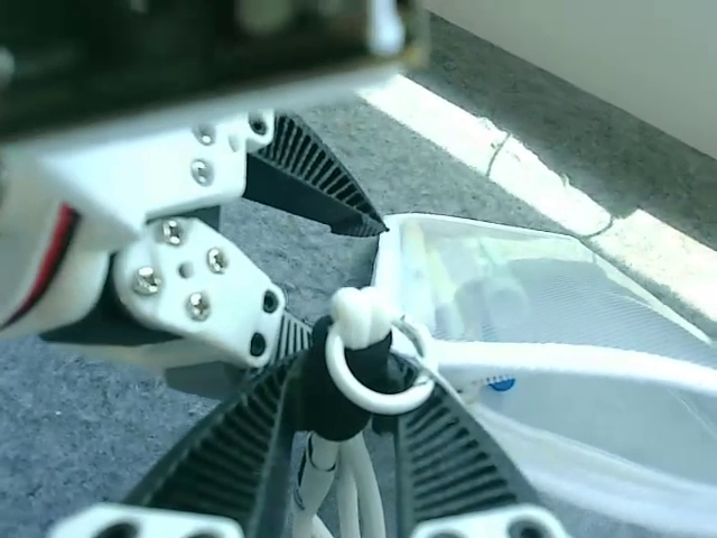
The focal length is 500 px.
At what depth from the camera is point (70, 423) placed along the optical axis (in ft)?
0.747

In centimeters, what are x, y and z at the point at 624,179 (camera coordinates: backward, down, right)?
(-38.6, -6.8, 19.3)

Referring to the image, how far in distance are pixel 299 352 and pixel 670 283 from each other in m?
0.299

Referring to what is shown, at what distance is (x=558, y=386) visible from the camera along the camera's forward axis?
0.851ft

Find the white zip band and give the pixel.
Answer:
[560,364]

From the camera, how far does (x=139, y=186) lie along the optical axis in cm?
7.8

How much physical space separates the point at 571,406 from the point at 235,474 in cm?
21.2

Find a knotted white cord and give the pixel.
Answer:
(359, 315)

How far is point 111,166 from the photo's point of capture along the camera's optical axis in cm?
7.3

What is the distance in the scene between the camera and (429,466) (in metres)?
0.088

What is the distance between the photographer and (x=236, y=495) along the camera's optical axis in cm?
8.3

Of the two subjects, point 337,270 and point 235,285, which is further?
point 337,270

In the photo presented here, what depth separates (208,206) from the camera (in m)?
0.100

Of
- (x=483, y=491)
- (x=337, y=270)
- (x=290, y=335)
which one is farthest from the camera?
(x=337, y=270)

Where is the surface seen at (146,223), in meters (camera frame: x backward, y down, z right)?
(-0.083, -0.008, -0.037)

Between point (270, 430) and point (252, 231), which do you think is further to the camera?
point (252, 231)

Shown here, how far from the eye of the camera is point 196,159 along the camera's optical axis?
0.307 ft

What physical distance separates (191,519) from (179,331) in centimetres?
3.1

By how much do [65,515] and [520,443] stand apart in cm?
20.1
